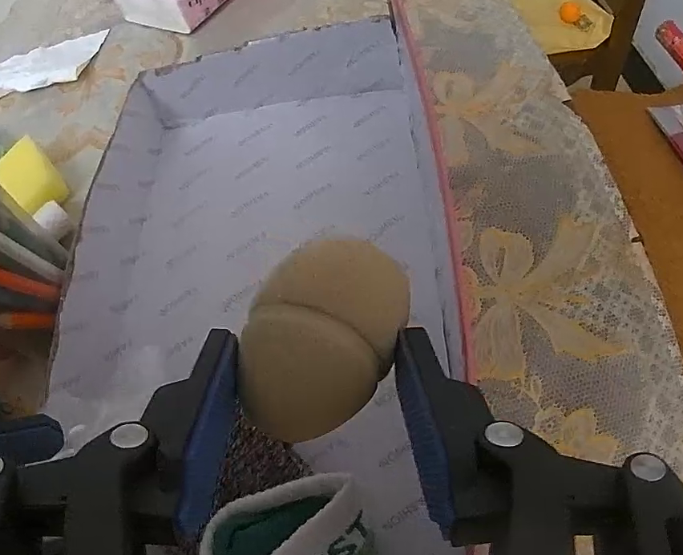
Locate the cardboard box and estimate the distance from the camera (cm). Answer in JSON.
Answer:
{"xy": [239, 174], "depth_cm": 27.6}

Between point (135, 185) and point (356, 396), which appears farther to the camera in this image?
point (135, 185)

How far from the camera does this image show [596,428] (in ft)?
0.63

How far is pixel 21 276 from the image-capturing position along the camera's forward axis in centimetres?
18.2

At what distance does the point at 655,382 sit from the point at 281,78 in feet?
0.87

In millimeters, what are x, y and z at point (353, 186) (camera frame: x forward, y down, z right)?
(260, -48, 7)

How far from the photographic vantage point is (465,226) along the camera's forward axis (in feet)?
0.81

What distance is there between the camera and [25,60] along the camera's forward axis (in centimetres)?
38.7

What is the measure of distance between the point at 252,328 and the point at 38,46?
0.49m

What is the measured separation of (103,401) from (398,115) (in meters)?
0.23

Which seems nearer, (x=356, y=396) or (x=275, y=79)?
(x=356, y=396)

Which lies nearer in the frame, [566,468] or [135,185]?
[566,468]

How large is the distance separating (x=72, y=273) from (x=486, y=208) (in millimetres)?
208

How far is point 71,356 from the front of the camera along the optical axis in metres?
0.20

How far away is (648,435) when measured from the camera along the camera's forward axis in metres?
0.18

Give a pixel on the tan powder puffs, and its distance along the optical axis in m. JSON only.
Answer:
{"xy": [320, 350], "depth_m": 0.108}

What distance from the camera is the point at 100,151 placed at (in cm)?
31.2

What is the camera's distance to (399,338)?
0.12 metres

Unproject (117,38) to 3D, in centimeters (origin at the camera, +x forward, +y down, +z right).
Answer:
(38.1, -21.5, -20.7)
